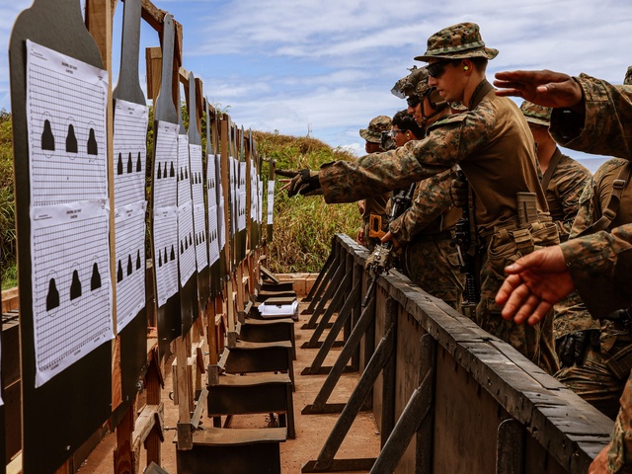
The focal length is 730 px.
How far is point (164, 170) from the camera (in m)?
3.260
